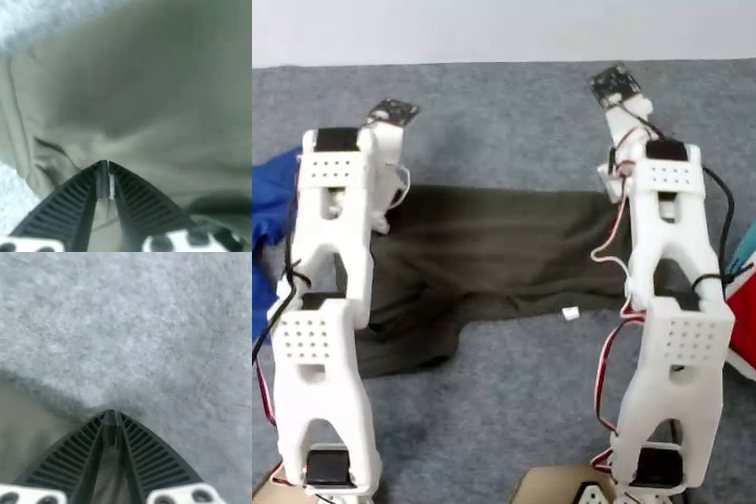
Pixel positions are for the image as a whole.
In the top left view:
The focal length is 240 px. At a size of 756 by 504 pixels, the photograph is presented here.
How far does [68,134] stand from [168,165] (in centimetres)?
6.1

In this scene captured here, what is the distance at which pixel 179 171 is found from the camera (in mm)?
142

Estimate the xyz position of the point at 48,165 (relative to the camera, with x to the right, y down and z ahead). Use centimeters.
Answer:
(-4.6, 2.4, 14.0)

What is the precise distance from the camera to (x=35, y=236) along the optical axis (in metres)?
0.078

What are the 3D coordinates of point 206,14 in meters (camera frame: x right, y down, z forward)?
(0.042, -0.059, 0.126)

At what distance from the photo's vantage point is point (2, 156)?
0.484 feet

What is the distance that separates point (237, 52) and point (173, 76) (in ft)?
0.117

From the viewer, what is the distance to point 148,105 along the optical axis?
0.132m

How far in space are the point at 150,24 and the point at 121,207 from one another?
0.092 metres

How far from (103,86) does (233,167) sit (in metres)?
0.090

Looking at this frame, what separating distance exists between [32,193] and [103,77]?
0.096m

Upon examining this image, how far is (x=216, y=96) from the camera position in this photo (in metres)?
0.131

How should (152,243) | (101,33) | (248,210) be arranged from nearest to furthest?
(152,243) → (101,33) → (248,210)

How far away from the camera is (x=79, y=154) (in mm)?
140

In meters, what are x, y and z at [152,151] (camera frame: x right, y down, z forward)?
(0.015, 0.015, 0.138)

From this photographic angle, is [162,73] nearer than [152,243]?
No

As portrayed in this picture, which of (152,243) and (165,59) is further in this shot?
(165,59)

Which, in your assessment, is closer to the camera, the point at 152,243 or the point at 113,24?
the point at 152,243

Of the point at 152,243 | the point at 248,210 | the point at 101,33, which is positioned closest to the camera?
the point at 152,243

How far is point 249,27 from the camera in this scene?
12.9 cm

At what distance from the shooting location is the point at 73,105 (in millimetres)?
132

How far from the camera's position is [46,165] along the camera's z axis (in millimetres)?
140

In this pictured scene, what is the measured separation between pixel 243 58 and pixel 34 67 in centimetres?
11.1
